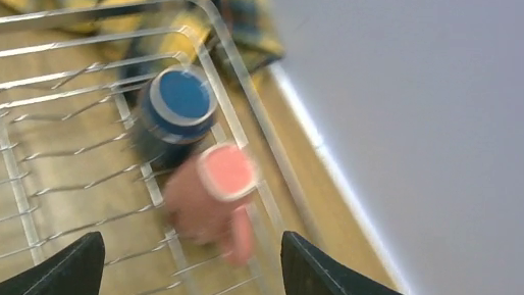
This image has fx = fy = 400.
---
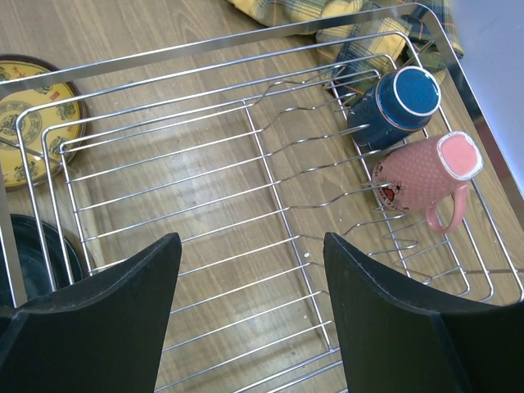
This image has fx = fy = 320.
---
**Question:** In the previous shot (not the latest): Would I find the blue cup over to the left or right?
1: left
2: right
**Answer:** 1

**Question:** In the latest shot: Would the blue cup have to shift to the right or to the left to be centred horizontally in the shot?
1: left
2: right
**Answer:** 1

